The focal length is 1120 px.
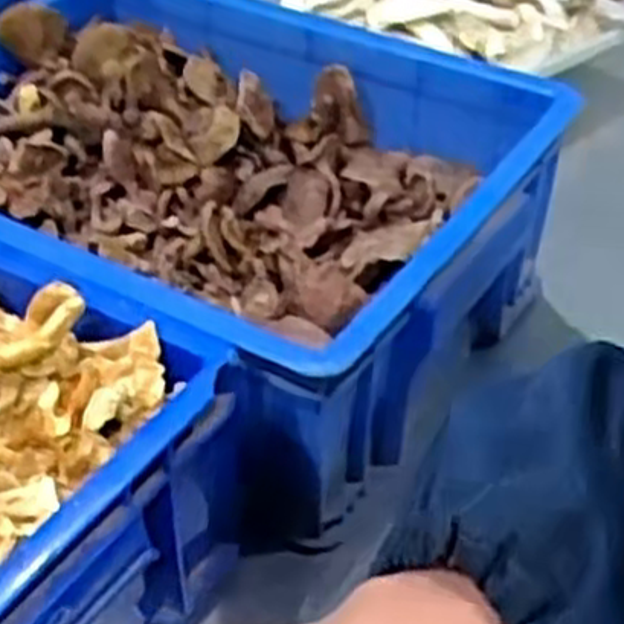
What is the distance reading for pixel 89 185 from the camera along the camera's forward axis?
658 mm

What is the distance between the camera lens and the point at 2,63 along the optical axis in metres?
0.690

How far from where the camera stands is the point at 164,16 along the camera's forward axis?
74.1cm

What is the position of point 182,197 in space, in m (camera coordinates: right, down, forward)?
(-0.078, -0.068, 0.676)

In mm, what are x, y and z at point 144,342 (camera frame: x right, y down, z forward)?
(-70, 13, 461)

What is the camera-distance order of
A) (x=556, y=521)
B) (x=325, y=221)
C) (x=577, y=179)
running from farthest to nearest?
1. (x=577, y=179)
2. (x=325, y=221)
3. (x=556, y=521)

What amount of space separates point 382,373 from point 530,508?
263 millimetres

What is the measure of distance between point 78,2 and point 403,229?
332 mm

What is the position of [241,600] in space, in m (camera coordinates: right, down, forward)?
(-0.033, 0.136, 0.516)

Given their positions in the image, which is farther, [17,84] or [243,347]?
[17,84]

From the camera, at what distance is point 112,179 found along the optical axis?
661mm

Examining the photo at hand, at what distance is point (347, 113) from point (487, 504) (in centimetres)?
45.4

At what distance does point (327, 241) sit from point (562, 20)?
0.309 m

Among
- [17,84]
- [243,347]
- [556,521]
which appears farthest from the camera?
[17,84]

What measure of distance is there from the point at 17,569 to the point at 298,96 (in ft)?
1.383

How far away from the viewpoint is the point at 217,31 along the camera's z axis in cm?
72.0

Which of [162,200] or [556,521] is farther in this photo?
[162,200]

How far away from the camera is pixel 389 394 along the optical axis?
1.752 feet

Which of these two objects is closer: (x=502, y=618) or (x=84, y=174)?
(x=502, y=618)

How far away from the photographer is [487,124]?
64.1 cm

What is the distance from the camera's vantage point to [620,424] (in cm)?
27.8

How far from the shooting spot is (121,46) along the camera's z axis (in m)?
0.704
